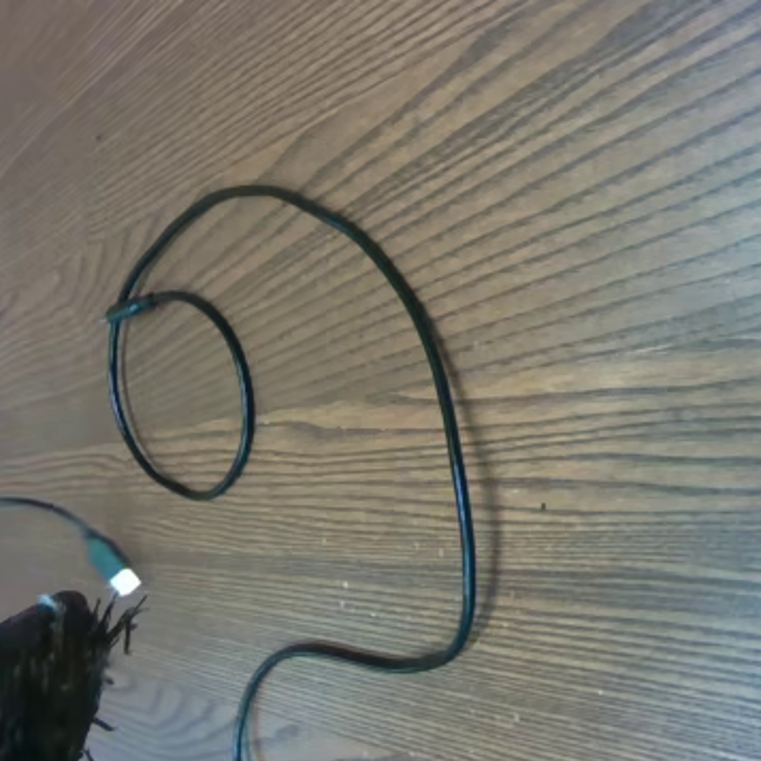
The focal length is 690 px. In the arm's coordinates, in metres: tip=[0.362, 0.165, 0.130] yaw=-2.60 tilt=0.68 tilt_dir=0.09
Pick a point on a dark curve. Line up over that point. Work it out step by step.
Dark curve: pixel (133, 305)
Going straight down, the gripper lands at: (735, 441)
Offset right in the image ≈ -0.337 m
Offset up in the image ≈ 0.033 m
Image right, in the arm's axes = (cos(yaw), sin(yaw)) = (cos(-2.60), sin(-2.60)) = (-0.857, -0.516)
Image up, in the arm's axes = (-sin(yaw), cos(yaw)) = (0.516, -0.857)
Move = offset right × image right + offset up × image up = -0.337 × (-0.857, -0.516) + 0.033 × (0.516, -0.857) = (0.306, 0.146) m
Goal = tip + move = (0.362, 0.165) + (0.306, 0.146) = (0.668, 0.311) m
Distance to move = √(0.306² + 0.146²) = 0.339 m
Lined up to begin with (within 0.02 m)? 0.339 ≥ 0.02, so no
